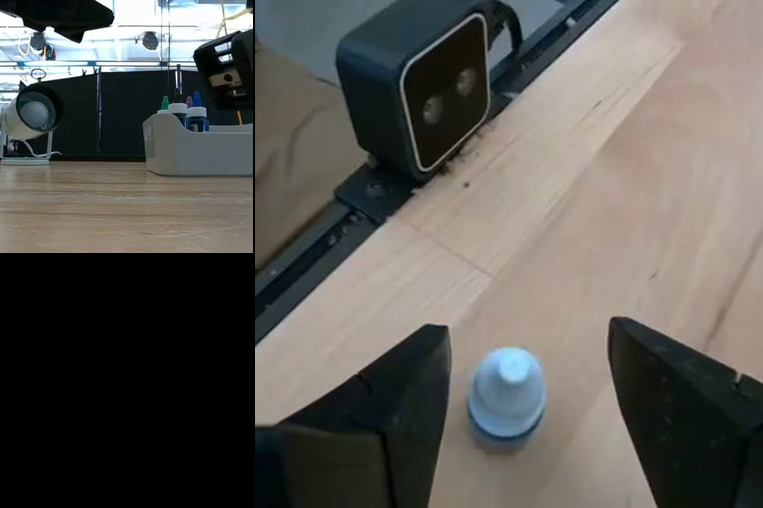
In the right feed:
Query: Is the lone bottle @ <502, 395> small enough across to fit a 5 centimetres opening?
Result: Yes
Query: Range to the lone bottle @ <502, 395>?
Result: About 11.6 centimetres
